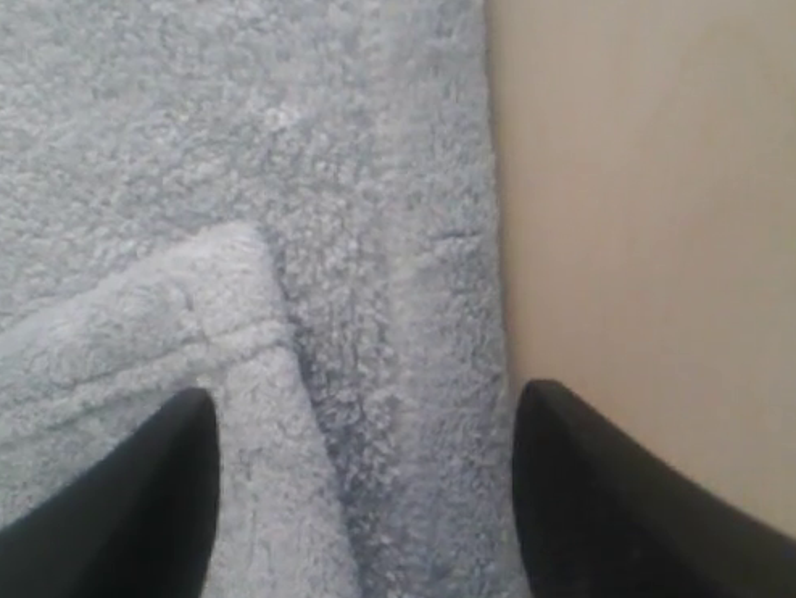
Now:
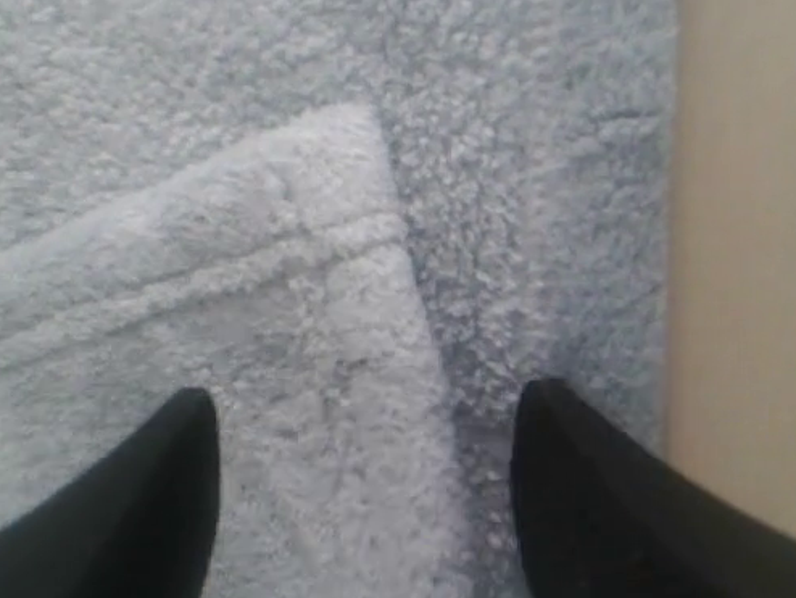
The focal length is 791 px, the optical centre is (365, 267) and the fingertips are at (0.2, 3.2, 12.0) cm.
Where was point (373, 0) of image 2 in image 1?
[249, 133]
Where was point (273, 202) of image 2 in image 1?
[177, 311]
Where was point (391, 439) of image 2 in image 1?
[285, 518]
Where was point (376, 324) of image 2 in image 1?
[266, 419]
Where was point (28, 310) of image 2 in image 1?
out of view
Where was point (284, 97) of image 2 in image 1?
[185, 214]
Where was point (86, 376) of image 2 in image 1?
[34, 465]
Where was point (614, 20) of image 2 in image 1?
[436, 157]
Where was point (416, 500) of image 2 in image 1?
[307, 571]
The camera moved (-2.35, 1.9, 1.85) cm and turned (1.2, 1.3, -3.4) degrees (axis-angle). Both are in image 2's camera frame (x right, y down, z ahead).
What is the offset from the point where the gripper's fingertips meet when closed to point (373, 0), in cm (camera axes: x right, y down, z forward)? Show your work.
Match in image 1: (249, 133)
Lens distortion: small
Without the rotation = (249, 133) rotated by (-1.2, -1.3, 3.4) degrees = (239, 142)
Disparity in y = 142 - 0 = 142 px
Pixels from centre = 142 - 267 = -125 px
Depth = (focal length * move down - pixels from centre * move ahead) / disparity = (791 * 1.9 - (-125) * 1.85) / 142 = (1502.9 - (-231.25)) / 142 = 1734.15 / 142 = 12.2 cm
Right of the camera = (x - centre x) * depth / focal length = (373 - 365) * 12.2 / 791 = 0.1 cm
Down from the camera = (y - centre y) * depth / focal length = (0 - 267) * 12.2 / 791 = -4.1 cm
From the fingertips = (right, down, depth) - fingertips = (0.1, -4.1, 12.2) - (0.2, 3.2, 12.0) = (-0.1, -7.3, 0.2) cm
Between the fingers? no
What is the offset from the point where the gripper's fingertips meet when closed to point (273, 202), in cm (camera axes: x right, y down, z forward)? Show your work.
Match in image 1: (177, 311)
Lens distortion: small
Without the rotation = (177, 311) rotated by (-1.2, -1.3, 3.4) degrees = (155, 316)
Disparity in x = 155 - 273 = -118 px
Pixels from centre = 155 - 365 = -210 px
Depth = (focal length * move right - pixels from centre * move ahead) / disparity = (791 * (-2.35) - (-210) * 1.85) / (-118) = (-1858.85 - (-388.5)) / (-118) = -1470.35 / (-118) = 12.5 cm
Right of the camera = (x - centre x) * depth / focal length = (273 - 365) * 12.5 / 791 = -1.5 cm
Down from the camera = (y - centre y) * depth / focal length = (202 - 267) * 12.5 / 791 = -1.0 cm
From the fingertips = (right, down, depth) - fingertips = (-1.5, -1.0, 12.5) - (0.2, 3.2, 12.0) = (-1.7, -4.2, 0.5) cm
Between the fingers? no
